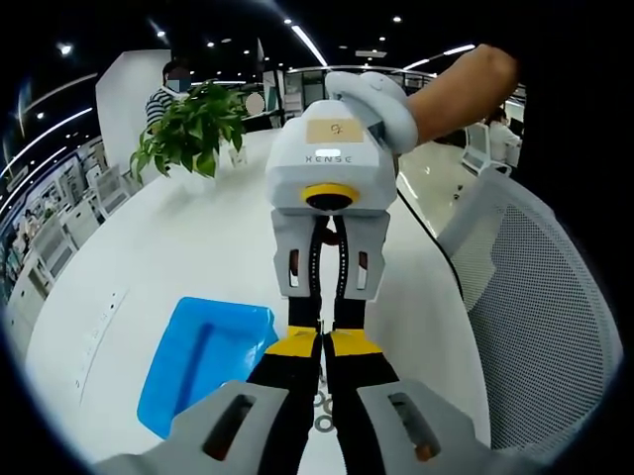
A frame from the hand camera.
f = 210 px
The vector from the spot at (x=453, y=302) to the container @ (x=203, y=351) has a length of 325 millimeters.
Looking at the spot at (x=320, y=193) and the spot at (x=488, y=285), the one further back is the spot at (x=488, y=285).
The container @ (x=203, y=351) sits 197 millimeters from the camera.
